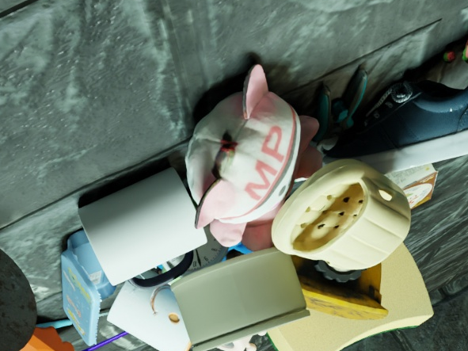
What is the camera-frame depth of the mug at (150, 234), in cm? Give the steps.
Opposite edges: (92, 247), (193, 202)
Physical span across the line of sight ~ 10.5 cm
Apparent span = sqrt((193 - 92)**2 + (247 - 202)**2) = 111 px
Focal length ~ 730 px
Distance = focal length * physical span / apparent span = 730 * 10.5 / 111 = 69.1 cm
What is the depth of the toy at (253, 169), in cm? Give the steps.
Opposite edges: (279, 96), (197, 228)
Physical span across the line of sight ~ 14.0 cm
Apparent span = sqrt((279 - 197)**2 + (228 - 96)**2) = 155 px
Distance = focal length * physical span / apparent span = 730 * 14.0 / 155 = 65.9 cm
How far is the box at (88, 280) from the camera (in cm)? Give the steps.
Opposite edges: (79, 229), (92, 345)
Physical span across the line of sight ~ 13.0 cm
Apparent span = sqrt((92 - 79)**2 + (345 - 229)**2) = 117 px
Distance = focal length * physical span / apparent span = 730 * 13.0 / 117 = 81.1 cm
